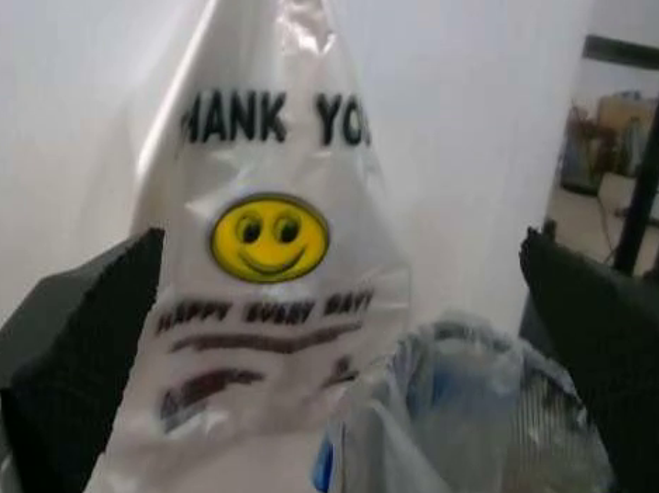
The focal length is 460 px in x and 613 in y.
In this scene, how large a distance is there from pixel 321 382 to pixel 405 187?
196mm

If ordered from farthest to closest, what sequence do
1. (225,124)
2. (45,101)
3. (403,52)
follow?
1. (403,52)
2. (225,124)
3. (45,101)

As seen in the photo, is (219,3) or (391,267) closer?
(219,3)

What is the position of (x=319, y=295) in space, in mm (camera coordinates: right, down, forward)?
(-10, 36, 445)

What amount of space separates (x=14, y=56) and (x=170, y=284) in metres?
0.174

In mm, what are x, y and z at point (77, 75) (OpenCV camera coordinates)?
(-184, -94, 320)

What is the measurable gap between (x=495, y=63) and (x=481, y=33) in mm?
43

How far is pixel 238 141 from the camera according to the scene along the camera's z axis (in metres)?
0.401

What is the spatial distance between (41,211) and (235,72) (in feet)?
0.567

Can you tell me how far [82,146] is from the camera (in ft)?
1.093

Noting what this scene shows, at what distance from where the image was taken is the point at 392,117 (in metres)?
0.502

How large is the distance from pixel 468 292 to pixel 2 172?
1.867 feet

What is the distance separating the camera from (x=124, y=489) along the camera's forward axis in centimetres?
39.9

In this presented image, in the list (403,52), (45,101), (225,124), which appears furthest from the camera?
(403,52)

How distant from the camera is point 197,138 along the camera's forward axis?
372mm

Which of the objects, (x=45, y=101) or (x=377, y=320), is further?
(x=377, y=320)

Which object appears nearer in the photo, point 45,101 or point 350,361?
point 45,101

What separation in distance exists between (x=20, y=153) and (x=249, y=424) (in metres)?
0.287

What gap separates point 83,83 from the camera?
0.324 m

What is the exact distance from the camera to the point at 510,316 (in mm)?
752

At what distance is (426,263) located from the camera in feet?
1.955

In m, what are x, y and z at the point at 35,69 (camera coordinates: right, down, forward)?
(-0.206, -0.093, 0.305)

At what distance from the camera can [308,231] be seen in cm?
42.8
